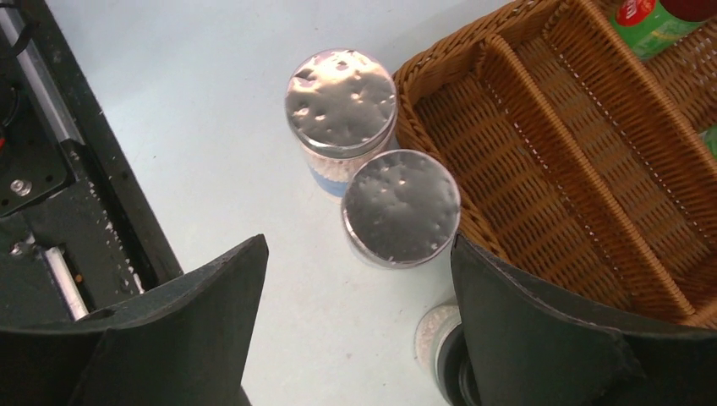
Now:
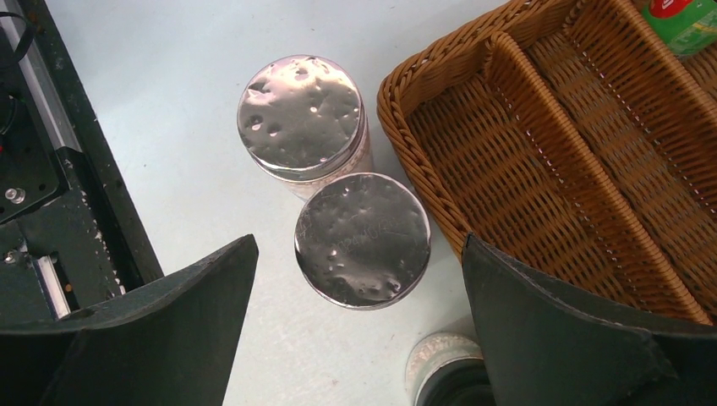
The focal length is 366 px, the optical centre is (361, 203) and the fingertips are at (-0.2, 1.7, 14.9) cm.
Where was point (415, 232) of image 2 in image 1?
[448, 199]
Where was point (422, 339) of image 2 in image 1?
[428, 311]
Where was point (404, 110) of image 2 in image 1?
[408, 103]
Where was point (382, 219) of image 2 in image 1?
[419, 189]
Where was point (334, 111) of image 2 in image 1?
[373, 97]
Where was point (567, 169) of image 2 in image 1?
[552, 155]
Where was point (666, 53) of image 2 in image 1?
[631, 56]
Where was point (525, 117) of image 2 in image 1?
[514, 111]
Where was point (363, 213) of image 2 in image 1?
[403, 184]
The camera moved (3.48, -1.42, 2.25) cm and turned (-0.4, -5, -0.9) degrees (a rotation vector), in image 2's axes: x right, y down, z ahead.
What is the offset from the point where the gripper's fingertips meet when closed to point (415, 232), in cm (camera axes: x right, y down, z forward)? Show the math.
Same point in image 1: (448, 199)
Lens distortion: small
With the camera's turn undone = (448, 199) rotated by (0.4, 5, 0.9) degrees = (483, 198)
Parallax in x = 483 - 415 = 68 px
Pixels from centre = 483 - 361 = 122 px
Depth = (focal length × move right - pixels from centre × move ahead) / parallax = (366 × 3.48 - 122 × 2.25) / 68 = (1273.68 - 274.5) / 68 = 999.18 / 68 = 14.7 cm
Right of the camera = (x - centre x) × depth / focal length = (415 - 361) × 14.7 / 366 = 2.2 cm
Down from the camera = (y - centre y) × depth / focal length = (232 - 203) × 14.7 / 366 = 1.2 cm
From the fingertips = (right, down, depth) - fingertips = (2.2, 1.2, 14.7) - (-0.2, 1.7, 14.9) = (2.4, -0.5, -0.2) cm
Between the fingers? maybe
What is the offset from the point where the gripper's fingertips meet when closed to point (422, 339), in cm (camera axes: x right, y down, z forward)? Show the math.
Same point in image 1: (428, 311)
Lens distortion: small
With the camera's turn undone = (428, 311) rotated by (0.4, 5, 0.9) degrees = (460, 312)
Parallax in x = 460 - 422 = 38 px
Pixels from centre = 460 - 361 = 99 px
Depth = (focal length × move right - pixels from centre × move ahead) / parallax = (366 × 3.48 - 99 × 2.25) / 38 = (1273.68 - 222.75) / 38 = 1050.93 / 38 = 27.7 cm
Right of the camera = (x - centre x) × depth / focal length = (422 - 361) × 27.7 / 366 = 4.6 cm
Down from the camera = (y - centre y) × depth / focal length = (339 - 203) × 27.7 / 366 = 10.3 cm
From the fingertips = (right, down, depth) - fingertips = (4.6, 10.3, 27.7) - (-0.2, 1.7, 14.9) = (4.8, 8.6, 12.8) cm
Between the fingers? no
